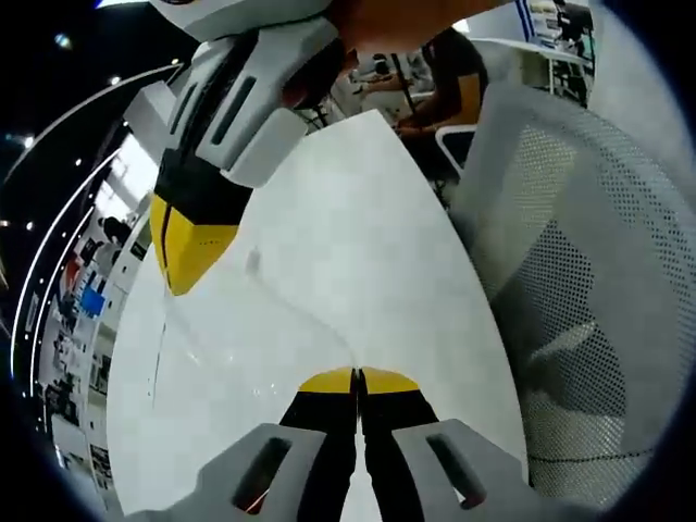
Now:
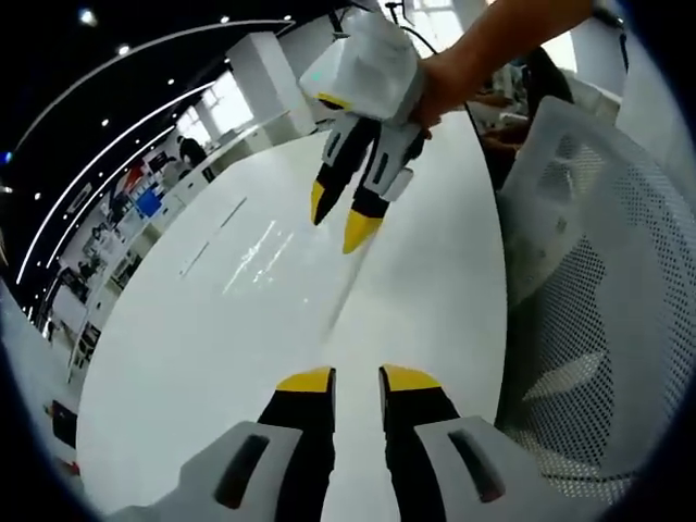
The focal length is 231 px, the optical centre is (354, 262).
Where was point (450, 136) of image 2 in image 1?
[367, 146]
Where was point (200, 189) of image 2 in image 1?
[134, 272]
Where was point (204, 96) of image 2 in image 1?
[113, 166]
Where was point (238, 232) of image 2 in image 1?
[181, 336]
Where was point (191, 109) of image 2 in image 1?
[104, 184]
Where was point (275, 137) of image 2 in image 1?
hidden
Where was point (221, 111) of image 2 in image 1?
[131, 178]
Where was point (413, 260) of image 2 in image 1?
[385, 339]
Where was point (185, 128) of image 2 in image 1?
[104, 207]
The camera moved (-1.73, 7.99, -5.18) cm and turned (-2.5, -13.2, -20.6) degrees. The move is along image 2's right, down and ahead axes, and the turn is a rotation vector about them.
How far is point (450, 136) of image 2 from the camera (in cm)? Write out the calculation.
Same point in image 1: (367, 146)
Lens distortion: too large to triangulate
Depth ≈ 45.2 cm
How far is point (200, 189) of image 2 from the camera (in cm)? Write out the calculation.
Same point in image 1: (134, 272)
Lens distortion: too large to triangulate
Depth ≈ 205.3 cm
